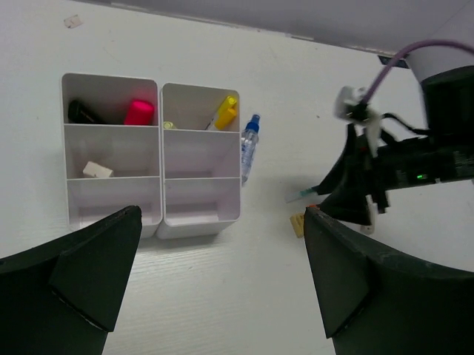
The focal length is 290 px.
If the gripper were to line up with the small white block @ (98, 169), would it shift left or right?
left
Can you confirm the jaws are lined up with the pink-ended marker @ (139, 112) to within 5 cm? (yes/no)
no
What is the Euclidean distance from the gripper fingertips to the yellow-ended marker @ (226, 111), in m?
0.234 m
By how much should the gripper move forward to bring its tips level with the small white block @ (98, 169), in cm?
13.8 cm
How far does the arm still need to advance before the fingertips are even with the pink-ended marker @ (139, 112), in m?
0.188 m
